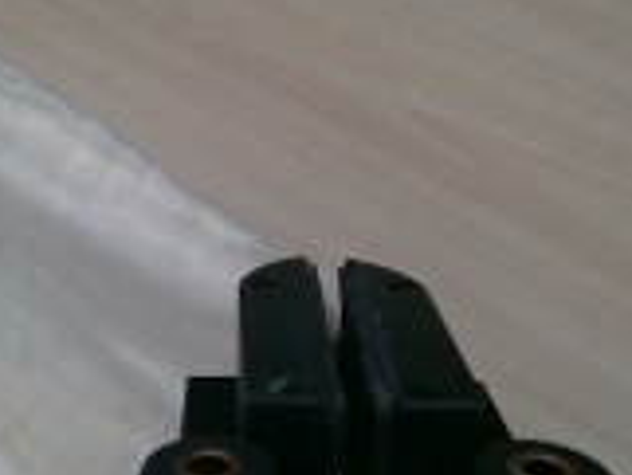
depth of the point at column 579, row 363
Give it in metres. 0.195
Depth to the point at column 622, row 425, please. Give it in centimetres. 18.6
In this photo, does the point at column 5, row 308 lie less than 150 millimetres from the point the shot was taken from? No
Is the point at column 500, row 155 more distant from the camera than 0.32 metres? No
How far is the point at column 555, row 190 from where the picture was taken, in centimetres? 22.5
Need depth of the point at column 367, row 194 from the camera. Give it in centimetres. 22.2
